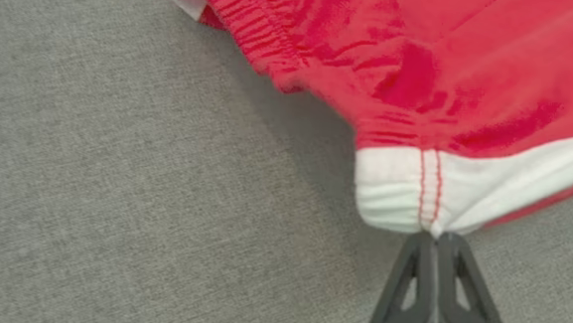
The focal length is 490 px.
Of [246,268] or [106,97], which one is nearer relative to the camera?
[246,268]

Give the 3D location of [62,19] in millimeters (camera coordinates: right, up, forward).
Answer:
(-93, 60, 245)

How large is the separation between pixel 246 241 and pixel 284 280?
0.074ft

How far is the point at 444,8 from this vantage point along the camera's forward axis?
0.26 meters

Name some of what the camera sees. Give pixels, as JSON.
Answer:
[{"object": "white band", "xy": [406, 194]}]

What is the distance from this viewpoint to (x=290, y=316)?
199 mm

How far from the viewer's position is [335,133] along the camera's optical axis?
230 mm

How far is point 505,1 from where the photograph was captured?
0.25 m

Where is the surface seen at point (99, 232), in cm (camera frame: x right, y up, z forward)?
(-6.9, -2.8, 20.7)

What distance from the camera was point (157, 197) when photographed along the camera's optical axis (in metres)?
0.21

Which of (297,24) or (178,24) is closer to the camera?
(297,24)

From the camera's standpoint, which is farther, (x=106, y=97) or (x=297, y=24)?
(x=106, y=97)

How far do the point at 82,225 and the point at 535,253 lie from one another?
198mm

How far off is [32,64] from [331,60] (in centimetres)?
12.4

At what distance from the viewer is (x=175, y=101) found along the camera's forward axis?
9.10 inches

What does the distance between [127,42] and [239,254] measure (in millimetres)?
107

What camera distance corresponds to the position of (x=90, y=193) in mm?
213

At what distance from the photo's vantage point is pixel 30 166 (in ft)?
0.71
